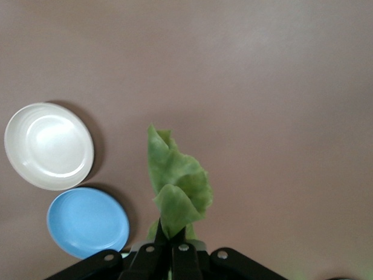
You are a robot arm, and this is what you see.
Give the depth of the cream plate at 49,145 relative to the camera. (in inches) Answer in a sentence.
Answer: From the lens, the cream plate at 49,145 is about 21 in away.
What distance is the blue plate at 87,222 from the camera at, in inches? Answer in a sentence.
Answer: The estimated depth of the blue plate at 87,222 from the camera is 22 in.
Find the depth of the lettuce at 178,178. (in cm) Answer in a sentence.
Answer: The distance from the camera to the lettuce at 178,178 is 14 cm.
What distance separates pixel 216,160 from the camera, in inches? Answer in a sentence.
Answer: The distance from the camera to pixel 216,160 is 20 in.
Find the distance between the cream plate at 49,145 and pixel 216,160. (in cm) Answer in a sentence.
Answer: The actual distance between the cream plate at 49,145 and pixel 216,160 is close to 37 cm.
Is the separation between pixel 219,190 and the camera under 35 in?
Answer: Yes
